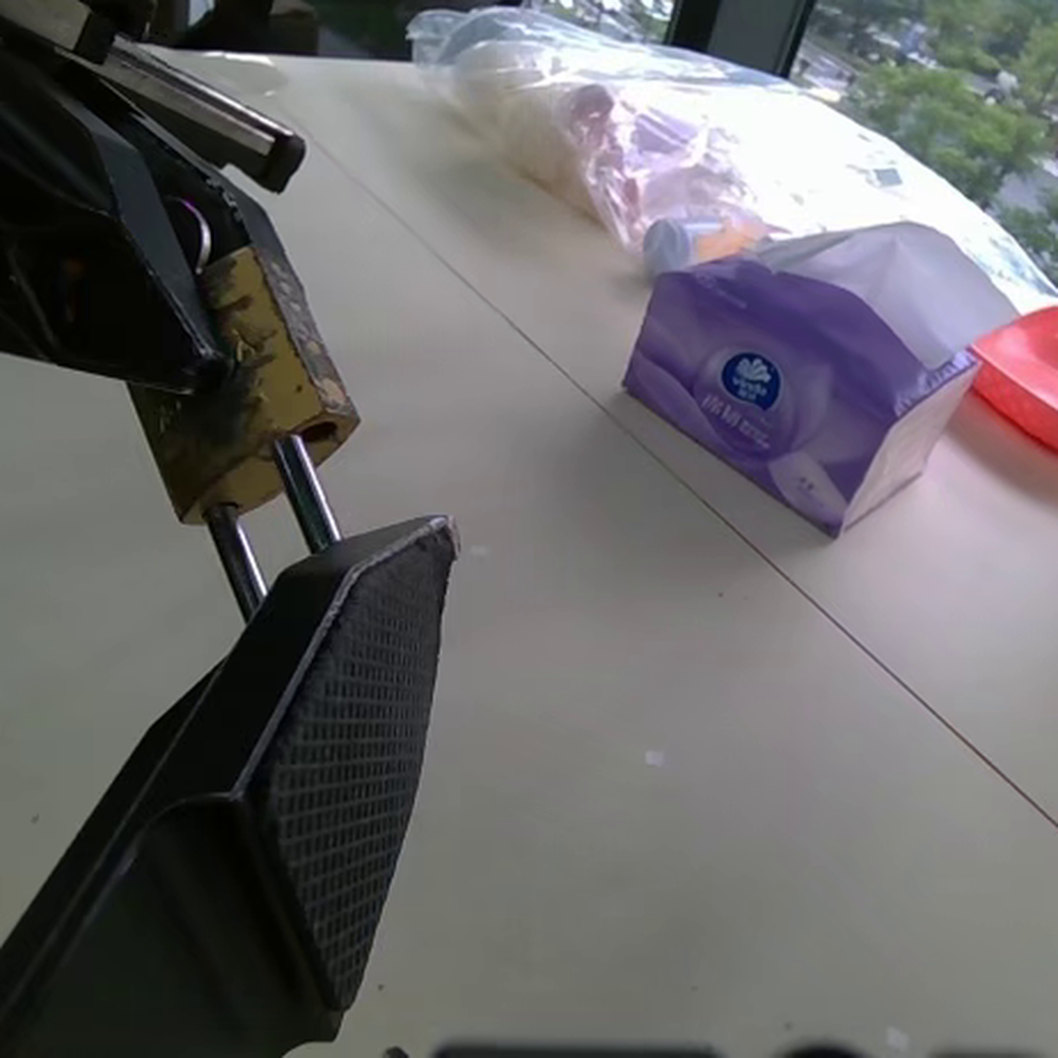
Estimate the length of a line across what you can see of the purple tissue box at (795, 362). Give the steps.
True size: about 10.6 cm
Edge pixels: (728, 463), (888, 223)
Apparent size = sqrt((888 - 728)^2 + (463 - 223)^2) = 288 px
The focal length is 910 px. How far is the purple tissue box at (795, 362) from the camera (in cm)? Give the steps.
Distance from the camera = focal length * true size / apparent size = 910 * 10.6 / 288 = 33.5 cm
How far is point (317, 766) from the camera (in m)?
0.06
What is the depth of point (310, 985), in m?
0.06
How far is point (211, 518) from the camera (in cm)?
12.1
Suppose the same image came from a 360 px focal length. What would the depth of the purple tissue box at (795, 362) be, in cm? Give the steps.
Distance from the camera = focal length * true size / apparent size = 360 * 10.6 / 288 = 13.2 cm
